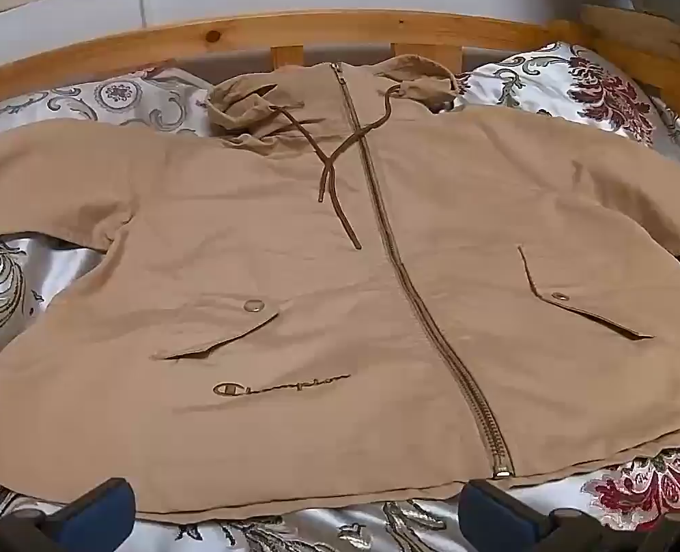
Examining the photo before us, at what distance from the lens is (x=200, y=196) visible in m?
0.45

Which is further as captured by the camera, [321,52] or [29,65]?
[321,52]

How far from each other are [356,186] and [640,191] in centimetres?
34.0

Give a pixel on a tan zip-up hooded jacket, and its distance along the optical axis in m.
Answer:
(293, 270), 0.371 m

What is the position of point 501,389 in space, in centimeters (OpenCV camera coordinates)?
(10.0, 6.5, 24.0)

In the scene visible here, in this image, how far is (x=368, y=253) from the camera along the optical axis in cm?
41.5

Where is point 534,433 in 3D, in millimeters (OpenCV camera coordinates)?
(112, 83, 211)

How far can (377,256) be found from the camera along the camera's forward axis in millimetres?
410

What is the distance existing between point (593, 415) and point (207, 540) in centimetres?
23.0

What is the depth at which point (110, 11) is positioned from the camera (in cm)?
54.2

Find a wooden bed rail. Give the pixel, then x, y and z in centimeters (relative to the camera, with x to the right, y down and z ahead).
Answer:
(224, 35), at (-17.2, -40.6, 60.7)

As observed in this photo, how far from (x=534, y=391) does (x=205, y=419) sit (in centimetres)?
19.7

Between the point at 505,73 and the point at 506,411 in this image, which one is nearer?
the point at 506,411

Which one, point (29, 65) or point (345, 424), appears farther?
point (29, 65)

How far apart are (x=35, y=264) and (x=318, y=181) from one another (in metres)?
0.33

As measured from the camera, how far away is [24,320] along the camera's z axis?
0.758 feet

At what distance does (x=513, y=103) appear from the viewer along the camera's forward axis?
1.952 feet

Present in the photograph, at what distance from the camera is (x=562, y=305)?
326 mm

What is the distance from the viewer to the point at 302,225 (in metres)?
0.44
